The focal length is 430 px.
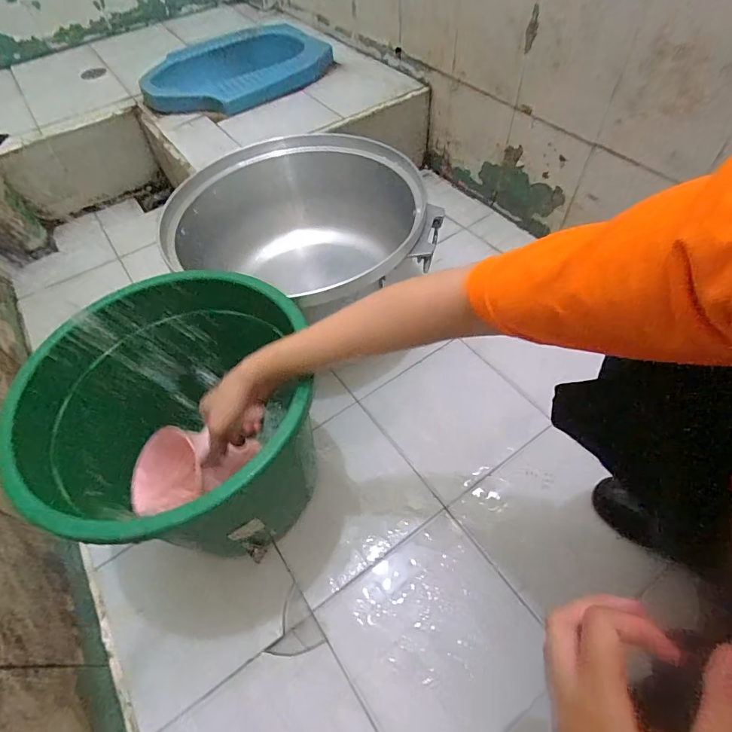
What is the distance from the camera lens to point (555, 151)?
0.885m

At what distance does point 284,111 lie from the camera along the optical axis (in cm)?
110.6

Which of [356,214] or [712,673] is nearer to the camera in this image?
[712,673]

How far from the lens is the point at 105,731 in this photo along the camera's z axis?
1.694 feet

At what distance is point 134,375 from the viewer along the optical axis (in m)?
0.609

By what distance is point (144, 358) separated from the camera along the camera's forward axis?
611 mm

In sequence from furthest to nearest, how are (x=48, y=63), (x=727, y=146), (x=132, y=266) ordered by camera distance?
(x=48, y=63) > (x=132, y=266) > (x=727, y=146)

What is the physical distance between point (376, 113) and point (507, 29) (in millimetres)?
374

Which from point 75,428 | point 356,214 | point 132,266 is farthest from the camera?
point 132,266

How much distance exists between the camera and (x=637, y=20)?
0.658 m

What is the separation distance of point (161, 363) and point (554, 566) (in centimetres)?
63.8

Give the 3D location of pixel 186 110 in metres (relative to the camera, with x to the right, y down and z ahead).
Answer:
(-0.453, -0.644, 1.078)

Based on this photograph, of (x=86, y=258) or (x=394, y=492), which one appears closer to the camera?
(x=394, y=492)

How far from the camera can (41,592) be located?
546 mm

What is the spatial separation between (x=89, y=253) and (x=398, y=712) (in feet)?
4.009

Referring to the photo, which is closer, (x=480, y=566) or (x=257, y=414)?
(x=257, y=414)

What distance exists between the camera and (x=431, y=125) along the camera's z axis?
115.9 cm

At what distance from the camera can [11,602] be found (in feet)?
1.616

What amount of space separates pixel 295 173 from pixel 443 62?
18.43 inches

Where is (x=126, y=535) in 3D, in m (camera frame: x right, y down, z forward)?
(-0.213, 0.152, 0.382)

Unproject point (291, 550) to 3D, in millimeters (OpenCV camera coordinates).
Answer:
(-116, 286, 664)

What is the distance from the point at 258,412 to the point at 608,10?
31.69 inches

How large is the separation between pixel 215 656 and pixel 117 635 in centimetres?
15.3
